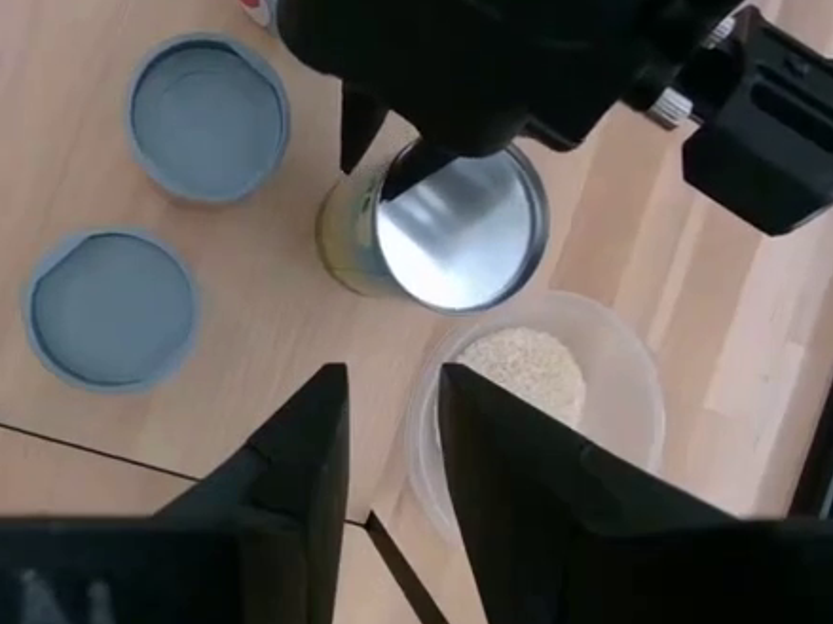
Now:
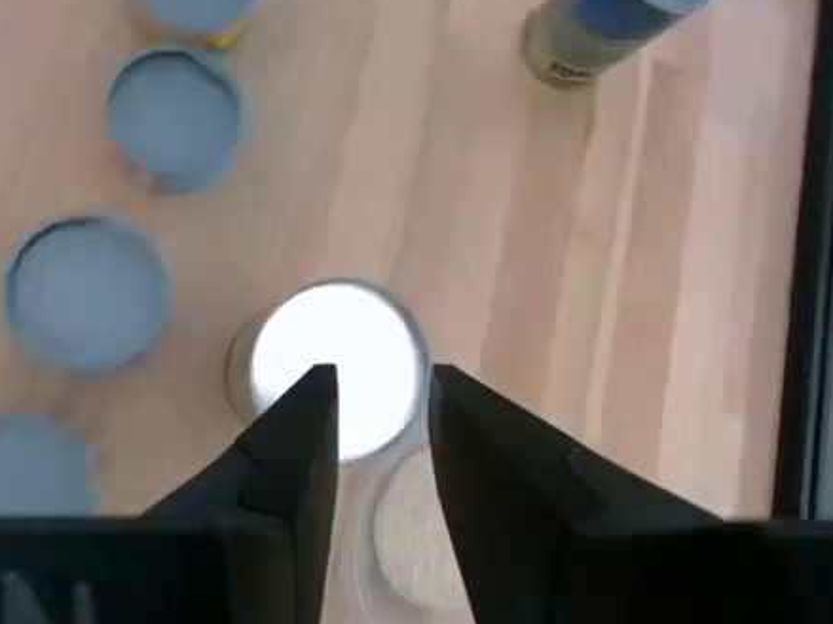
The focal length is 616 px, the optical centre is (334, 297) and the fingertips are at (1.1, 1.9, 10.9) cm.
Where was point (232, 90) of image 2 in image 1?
out of view
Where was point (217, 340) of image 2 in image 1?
[318, 185]
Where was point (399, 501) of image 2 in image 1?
[484, 361]
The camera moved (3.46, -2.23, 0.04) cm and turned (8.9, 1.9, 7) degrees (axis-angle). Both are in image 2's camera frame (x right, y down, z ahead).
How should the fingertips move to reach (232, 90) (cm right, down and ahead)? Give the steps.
Same point in image 1: out of view, so can't triangulate
Depth by eye: about 29.3 cm
Right of the camera = (x - centre x) * depth / focal length = (232 - 334) * 29.3 / 616 = -4.9 cm
Down from the camera = (y - centre y) * depth / focal length = (90 - 297) * 29.3 / 616 = -9.8 cm
From the fingertips = (right, down, depth) - fingertips = (-4.9, -9.8, 29.3) - (1.1, 1.9, 10.9) = (-6.0, -11.7, 18.4) cm
Would the fingertips close on that exact spot? no
